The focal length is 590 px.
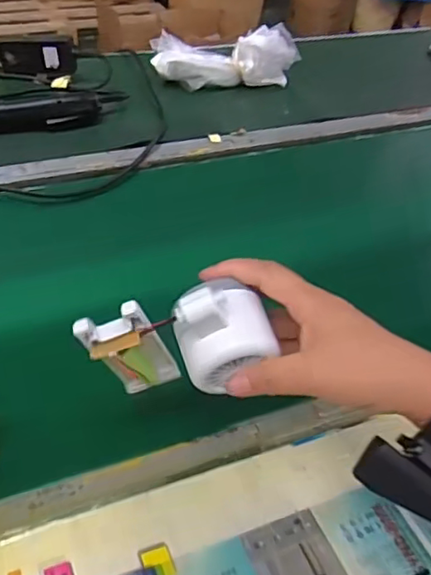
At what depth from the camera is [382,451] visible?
354 mm

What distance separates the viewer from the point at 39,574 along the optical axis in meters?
0.36

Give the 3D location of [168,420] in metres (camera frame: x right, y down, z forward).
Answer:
(-0.046, 0.129, 0.567)

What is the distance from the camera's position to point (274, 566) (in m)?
0.40

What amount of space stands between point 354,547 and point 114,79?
73.6 centimetres

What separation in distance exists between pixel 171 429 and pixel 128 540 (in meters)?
0.18

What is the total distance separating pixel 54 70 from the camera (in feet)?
2.94

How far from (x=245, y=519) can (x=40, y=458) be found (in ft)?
0.74

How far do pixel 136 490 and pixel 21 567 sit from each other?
92mm

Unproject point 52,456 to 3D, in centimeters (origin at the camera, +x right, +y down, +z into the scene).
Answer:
(-15.5, 16.1, 54.7)

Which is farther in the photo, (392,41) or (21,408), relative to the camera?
(392,41)

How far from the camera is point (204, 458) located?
0.45 metres

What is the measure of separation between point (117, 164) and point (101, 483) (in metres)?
0.45

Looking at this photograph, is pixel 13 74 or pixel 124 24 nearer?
pixel 13 74

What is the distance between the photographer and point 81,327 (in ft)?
1.08

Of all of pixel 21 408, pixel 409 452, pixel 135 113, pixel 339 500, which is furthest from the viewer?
pixel 135 113

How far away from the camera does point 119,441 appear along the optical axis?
0.56 m

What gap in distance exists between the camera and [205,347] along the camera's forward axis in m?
0.35

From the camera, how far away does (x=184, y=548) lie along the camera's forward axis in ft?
1.30

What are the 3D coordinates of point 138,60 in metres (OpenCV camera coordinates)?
(-0.123, -0.357, 0.928)

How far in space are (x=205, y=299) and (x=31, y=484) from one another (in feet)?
1.03

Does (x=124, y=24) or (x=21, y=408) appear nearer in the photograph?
(x=21, y=408)

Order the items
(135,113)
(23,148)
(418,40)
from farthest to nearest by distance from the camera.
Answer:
(418,40), (135,113), (23,148)
